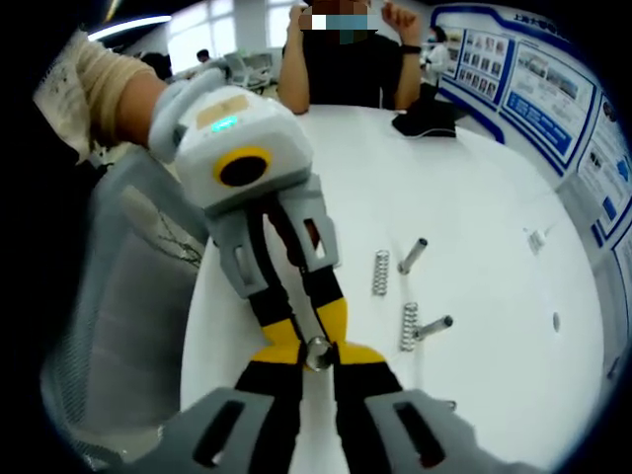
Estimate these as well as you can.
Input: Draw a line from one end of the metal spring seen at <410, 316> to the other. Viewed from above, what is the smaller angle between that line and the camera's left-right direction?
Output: 76 degrees.
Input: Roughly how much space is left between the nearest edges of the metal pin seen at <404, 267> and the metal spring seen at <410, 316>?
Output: 4cm.
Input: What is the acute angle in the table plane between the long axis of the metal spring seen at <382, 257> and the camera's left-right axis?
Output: 75 degrees.
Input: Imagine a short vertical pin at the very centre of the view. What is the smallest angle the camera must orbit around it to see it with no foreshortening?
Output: 54 degrees.
